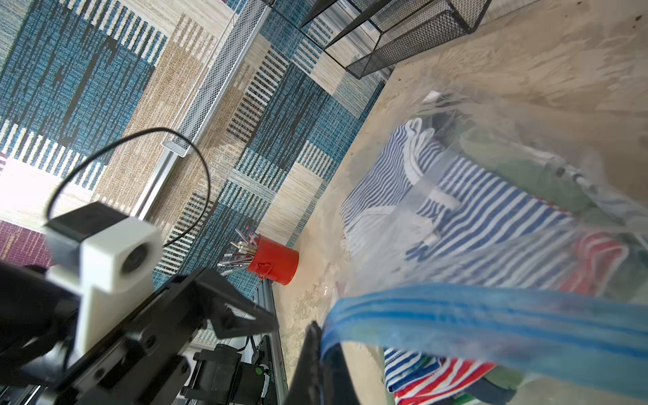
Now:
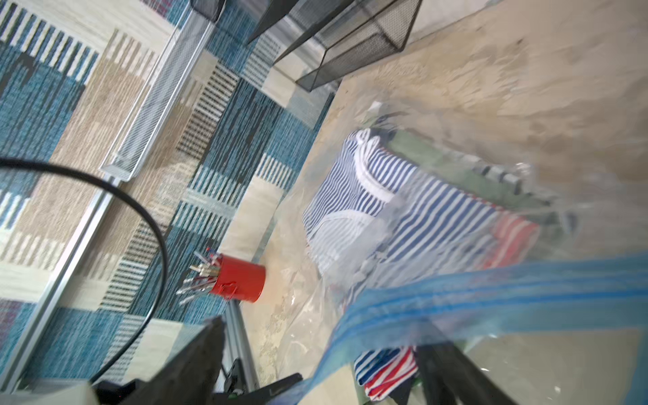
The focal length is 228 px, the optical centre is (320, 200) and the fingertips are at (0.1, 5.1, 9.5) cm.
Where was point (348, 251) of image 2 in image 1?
[387, 249]
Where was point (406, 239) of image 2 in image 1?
[457, 244]
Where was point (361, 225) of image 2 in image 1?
[405, 223]
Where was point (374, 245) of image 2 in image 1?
[417, 246]
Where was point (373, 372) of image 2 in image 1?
[405, 381]
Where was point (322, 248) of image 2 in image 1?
[359, 242]
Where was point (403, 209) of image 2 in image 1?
[456, 211]
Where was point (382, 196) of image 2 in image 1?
[433, 195]
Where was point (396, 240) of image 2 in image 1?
[443, 244]
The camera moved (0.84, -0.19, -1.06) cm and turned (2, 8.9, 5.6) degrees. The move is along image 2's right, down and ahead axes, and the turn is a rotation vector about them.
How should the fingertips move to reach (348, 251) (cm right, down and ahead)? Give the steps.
Same point in image 1: (387, 249)
Lens distortion: small
Without the rotation = (387, 249) rotated by (-2, -8.9, -5.6) degrees = (355, 251)
Parallax in x = 355 − 348 = 7 px, too small to triangulate
Depth by eye ≈ 31.1 cm
Right of the camera ≈ 3.8 cm
Down from the camera ≈ 6.5 cm
Offset = (right, down, depth) − fingertips = (3.8, 6.5, 31.1) − (0.1, 5.1, 9.5) = (3.7, 1.4, 21.6) cm
Between the fingers? no
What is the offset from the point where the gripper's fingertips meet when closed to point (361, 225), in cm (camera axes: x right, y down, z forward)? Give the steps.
Same point in image 1: (405, 223)
Lens distortion: small
Without the rotation = (405, 223) rotated by (-2, -8.9, -5.6) degrees = (369, 223)
Parallax in x = 369 − 361 = 8 px, too small to triangulate
Depth by eye ≈ 31.0 cm
Right of the camera ≈ 5.6 cm
Down from the camera ≈ 3.1 cm
Offset = (right, down, depth) − fingertips = (5.6, 3.1, 31.0) − (0.1, 5.1, 9.5) = (5.5, -2.0, 21.5) cm
Between the fingers? no
